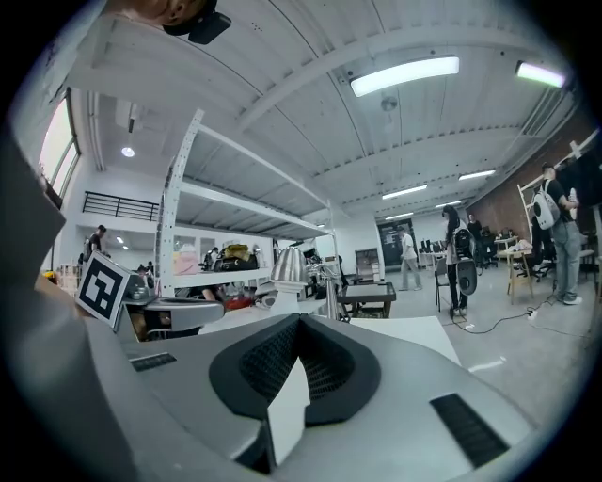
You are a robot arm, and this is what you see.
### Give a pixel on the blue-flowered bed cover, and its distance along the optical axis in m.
Can't see any blue-flowered bed cover.

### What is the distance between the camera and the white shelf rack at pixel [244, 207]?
About 0.80 metres.

